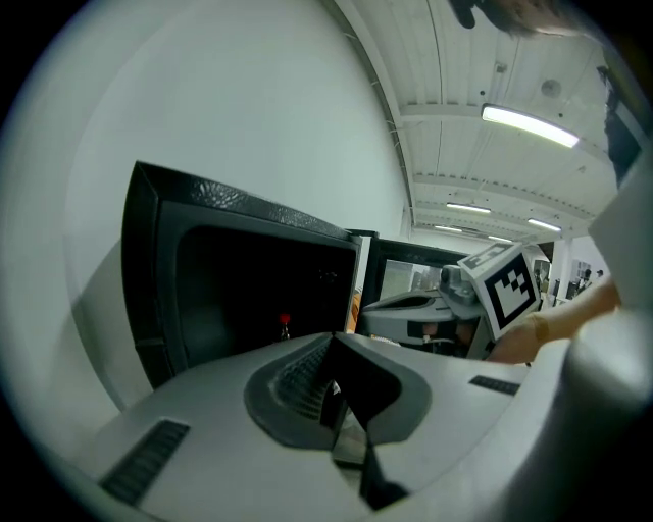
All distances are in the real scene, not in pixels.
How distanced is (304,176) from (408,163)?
266.4 centimetres

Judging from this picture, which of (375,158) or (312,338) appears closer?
(312,338)

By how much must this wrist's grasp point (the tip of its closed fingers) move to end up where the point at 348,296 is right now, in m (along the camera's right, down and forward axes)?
(0.038, 0.038, 0.253)

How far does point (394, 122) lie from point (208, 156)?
2221 mm

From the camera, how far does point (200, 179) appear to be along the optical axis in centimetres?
7.9

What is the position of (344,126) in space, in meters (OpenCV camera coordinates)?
(0.097, -0.858, 0.821)

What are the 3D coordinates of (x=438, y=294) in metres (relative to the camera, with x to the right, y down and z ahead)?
(0.135, 0.045, 0.166)

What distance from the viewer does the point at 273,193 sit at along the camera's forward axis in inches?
20.95

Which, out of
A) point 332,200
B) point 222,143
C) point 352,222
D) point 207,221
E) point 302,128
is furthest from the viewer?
point 352,222

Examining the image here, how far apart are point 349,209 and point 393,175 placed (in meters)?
1.628

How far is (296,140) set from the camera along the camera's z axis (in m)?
0.551

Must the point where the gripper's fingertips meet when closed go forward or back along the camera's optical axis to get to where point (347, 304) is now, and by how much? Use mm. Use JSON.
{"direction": "forward", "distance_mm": 257}

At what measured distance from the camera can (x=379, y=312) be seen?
6.47 inches

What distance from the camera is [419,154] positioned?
7.328 ft

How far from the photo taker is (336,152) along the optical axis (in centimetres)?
81.0

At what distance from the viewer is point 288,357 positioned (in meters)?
0.066

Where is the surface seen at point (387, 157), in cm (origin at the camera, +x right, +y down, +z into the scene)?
(75.6, -132.5, 174.1)

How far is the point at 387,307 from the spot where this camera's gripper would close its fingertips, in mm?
94

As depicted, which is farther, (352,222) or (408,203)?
(408,203)

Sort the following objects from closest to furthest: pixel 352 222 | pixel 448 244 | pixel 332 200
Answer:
pixel 332 200, pixel 352 222, pixel 448 244

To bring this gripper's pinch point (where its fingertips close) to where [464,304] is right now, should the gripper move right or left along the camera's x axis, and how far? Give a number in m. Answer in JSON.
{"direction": "right", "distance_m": 0.129}

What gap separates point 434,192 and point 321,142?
409.6cm

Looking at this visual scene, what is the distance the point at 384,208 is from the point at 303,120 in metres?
1.597

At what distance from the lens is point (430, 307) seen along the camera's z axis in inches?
5.81

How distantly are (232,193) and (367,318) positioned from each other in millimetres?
177

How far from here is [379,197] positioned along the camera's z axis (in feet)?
5.405

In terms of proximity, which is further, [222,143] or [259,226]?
[222,143]
